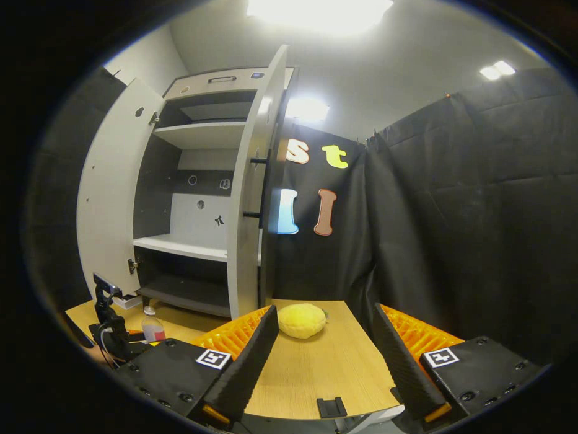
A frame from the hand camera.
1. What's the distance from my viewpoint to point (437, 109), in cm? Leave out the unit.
64.8
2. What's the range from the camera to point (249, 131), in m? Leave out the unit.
0.280
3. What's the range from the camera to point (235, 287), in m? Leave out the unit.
0.290
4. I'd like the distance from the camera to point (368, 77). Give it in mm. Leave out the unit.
1313
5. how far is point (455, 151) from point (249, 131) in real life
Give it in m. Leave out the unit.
0.851
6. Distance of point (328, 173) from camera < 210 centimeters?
yes
